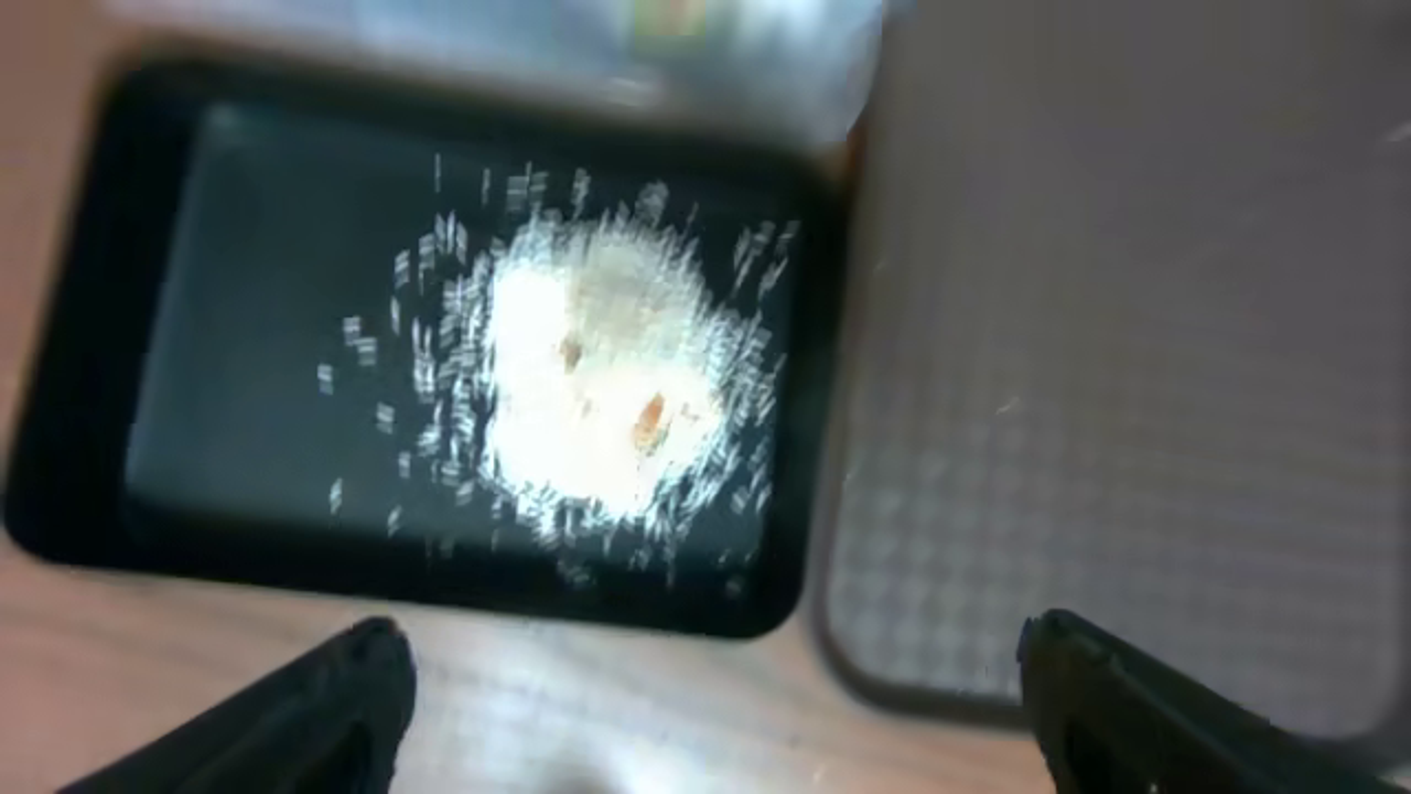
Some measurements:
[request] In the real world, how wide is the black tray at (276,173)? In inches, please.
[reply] 11 inches
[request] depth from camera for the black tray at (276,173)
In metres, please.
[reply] 0.29 metres
